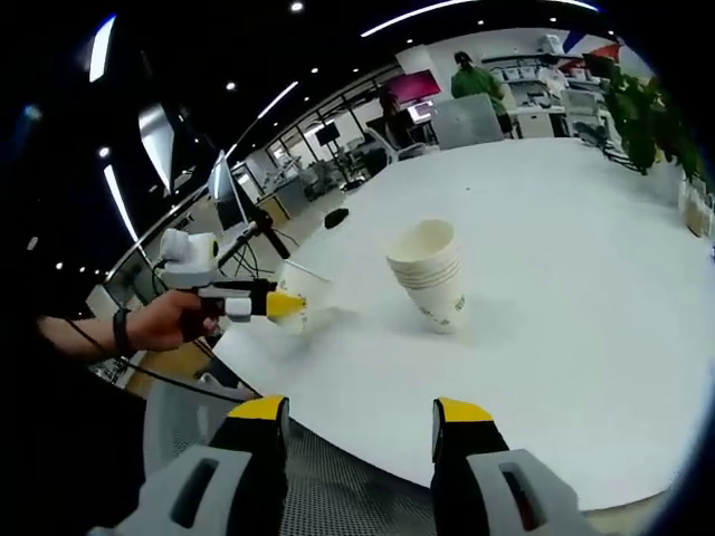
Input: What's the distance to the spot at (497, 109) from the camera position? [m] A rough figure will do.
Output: 1.4 meters
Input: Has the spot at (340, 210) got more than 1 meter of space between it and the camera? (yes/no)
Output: no
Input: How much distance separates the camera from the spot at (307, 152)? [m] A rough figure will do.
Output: 4.8 meters
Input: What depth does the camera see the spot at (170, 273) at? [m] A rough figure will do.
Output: 0.2 meters
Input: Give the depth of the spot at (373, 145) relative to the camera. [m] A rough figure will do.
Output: 3.6 meters
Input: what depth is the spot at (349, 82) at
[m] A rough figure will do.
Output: 3.5 meters
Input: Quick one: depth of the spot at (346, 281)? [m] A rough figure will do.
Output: 0.4 meters
